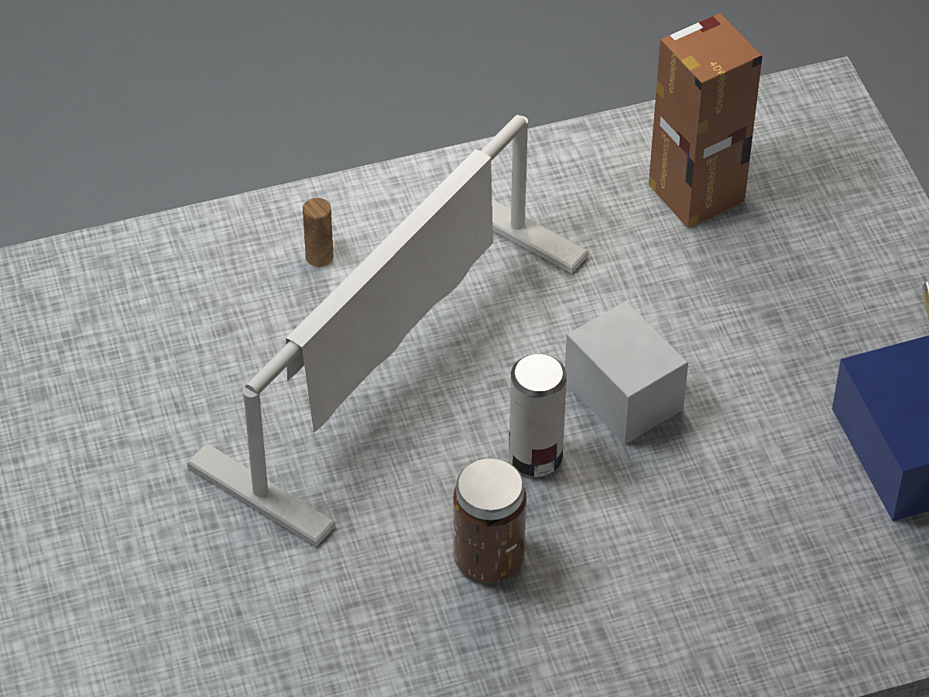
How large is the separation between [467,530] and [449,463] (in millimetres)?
161

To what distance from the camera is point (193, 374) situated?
2.747 metres

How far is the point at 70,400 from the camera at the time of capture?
2.726 metres

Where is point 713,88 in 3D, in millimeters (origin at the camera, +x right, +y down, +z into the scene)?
(248, -259, 2723)

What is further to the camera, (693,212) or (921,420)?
(693,212)

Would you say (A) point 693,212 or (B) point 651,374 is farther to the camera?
(A) point 693,212

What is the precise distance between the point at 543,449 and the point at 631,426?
0.331 ft

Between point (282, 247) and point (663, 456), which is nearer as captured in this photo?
point (663, 456)

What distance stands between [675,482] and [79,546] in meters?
0.580

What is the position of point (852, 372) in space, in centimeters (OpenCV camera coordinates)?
(37.7, 2.3, 264.8)

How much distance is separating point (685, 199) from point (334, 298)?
45.7 centimetres

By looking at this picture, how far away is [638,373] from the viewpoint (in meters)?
2.652

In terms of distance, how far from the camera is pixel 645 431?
106.30 inches

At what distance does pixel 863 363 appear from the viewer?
2.654m

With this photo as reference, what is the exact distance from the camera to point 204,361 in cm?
275.8

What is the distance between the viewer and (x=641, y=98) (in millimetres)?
4111

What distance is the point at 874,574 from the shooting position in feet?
8.514
